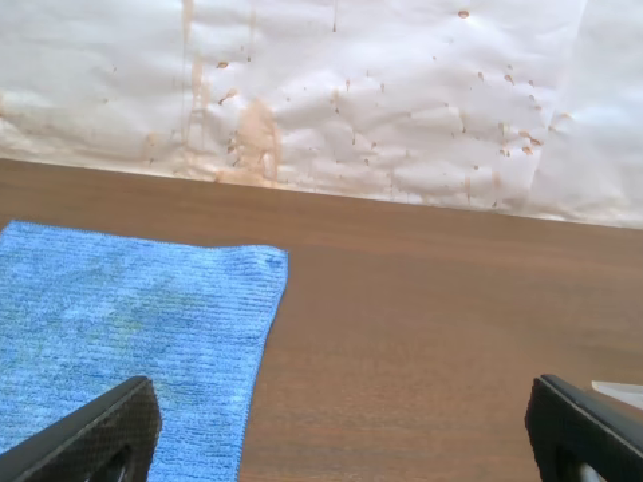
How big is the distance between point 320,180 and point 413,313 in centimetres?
27.6

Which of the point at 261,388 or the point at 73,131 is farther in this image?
the point at 73,131

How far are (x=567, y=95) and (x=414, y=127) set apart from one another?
0.645 feet

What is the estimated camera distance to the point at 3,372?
0.972 feet

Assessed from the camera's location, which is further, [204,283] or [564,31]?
[564,31]

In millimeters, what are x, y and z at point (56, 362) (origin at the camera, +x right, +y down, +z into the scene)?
(-187, 86, 309)

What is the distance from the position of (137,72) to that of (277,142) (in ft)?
0.648

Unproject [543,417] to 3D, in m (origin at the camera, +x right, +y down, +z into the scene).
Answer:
(0.044, 0.035, 0.083)

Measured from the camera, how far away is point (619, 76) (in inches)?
21.02

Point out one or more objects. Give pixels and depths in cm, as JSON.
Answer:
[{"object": "wrinkled white wall covering", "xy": [381, 93], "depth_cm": 55.6}]

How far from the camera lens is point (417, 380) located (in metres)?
0.331

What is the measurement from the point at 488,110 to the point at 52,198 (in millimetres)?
553

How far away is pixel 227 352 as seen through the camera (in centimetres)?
33.2

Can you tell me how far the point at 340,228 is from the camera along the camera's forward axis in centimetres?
53.3

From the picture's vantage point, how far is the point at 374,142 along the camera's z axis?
585mm

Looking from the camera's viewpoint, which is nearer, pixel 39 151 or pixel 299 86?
pixel 299 86

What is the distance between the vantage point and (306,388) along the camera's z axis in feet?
1.030

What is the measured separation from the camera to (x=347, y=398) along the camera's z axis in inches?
12.21
